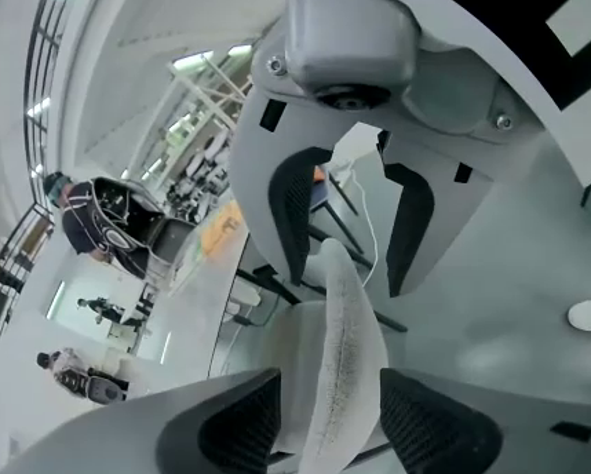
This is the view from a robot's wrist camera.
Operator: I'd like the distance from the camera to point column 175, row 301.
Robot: Approx. 0.611 metres.
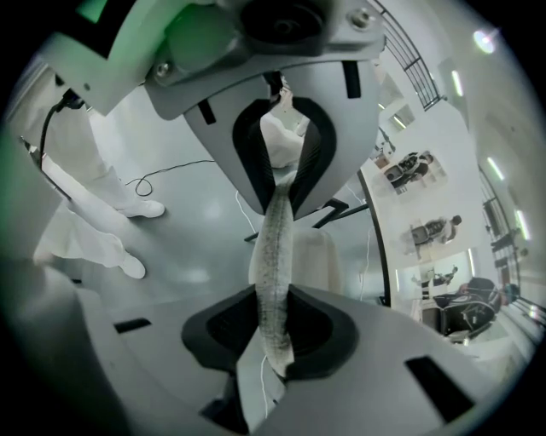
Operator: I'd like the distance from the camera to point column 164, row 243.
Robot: Approx. 0.641 metres.
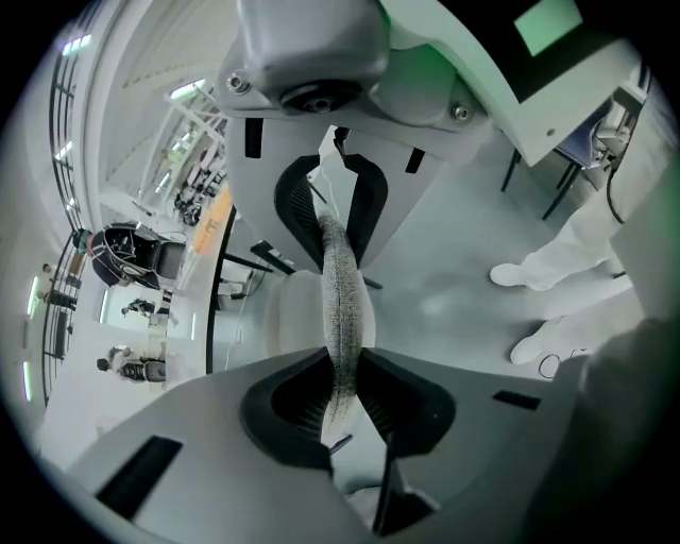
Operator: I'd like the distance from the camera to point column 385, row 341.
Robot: Approx. 0.783 metres.
